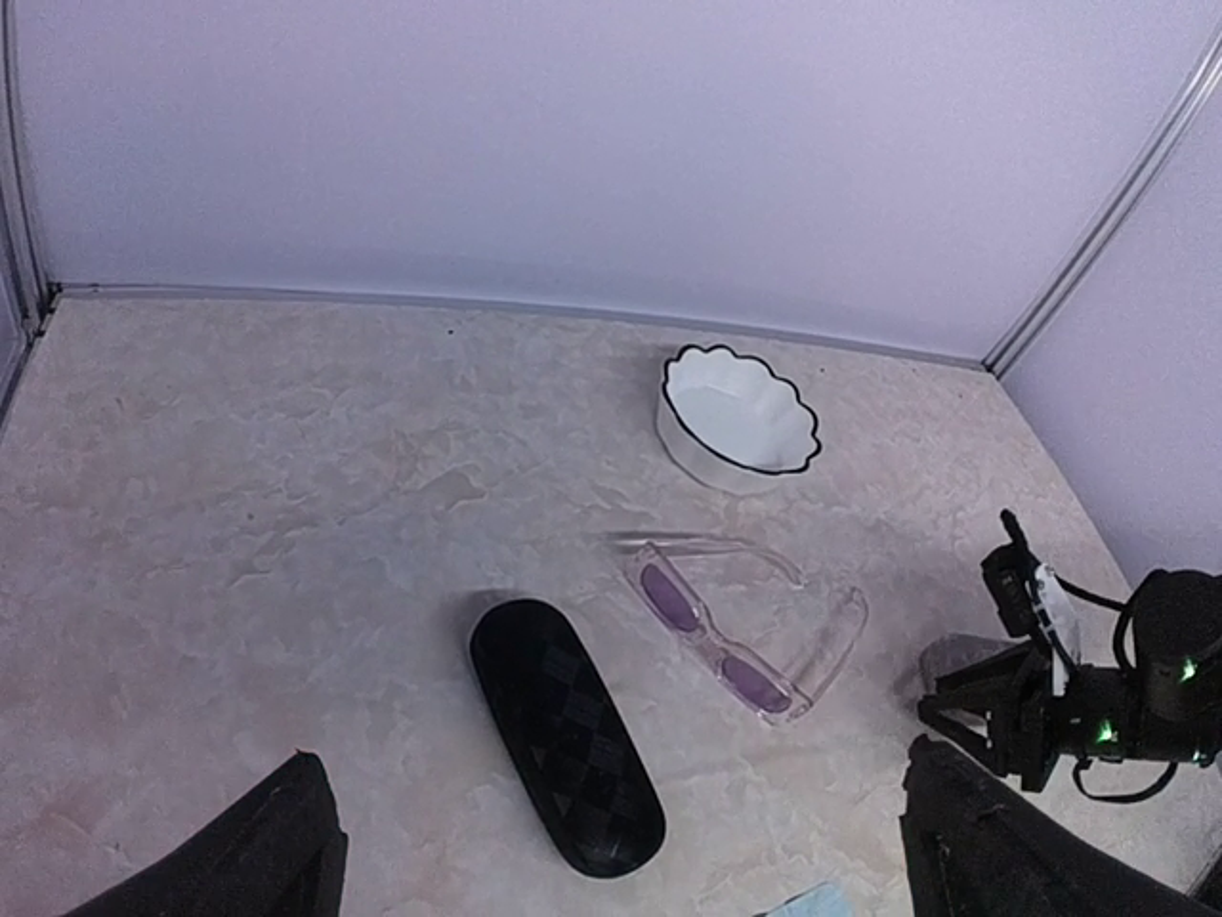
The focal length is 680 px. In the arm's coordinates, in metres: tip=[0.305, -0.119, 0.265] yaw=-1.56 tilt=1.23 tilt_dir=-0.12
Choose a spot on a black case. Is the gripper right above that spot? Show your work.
Black case: at (579, 765)
Going straight down, the gripper lands at: (445, 910)
Offset right in the image: about 0.057 m
Offset up in the image: about 0.075 m
Image right, in the arm's axes = (cos(yaw), sin(yaw)) = (cos(-1.56), sin(-1.56)) = (0.011, -1.000)
Image up, in the arm's axes = (-sin(yaw), cos(yaw)) = (1.000, 0.011)
Move = offset right * image right + offset up * image up = 0.057 * (0.011, -1.000) + 0.075 * (1.000, 0.011) = (0.076, -0.056) m
New position = tip + move = (0.305, -0.119) + (0.076, -0.056) = (0.381, -0.175) m
Length of the move = sqrt(0.076^2 + (-0.056)^2) = 0.094 m
Lined up (within 0.02 m)? 0.094 >= 0.02, so no
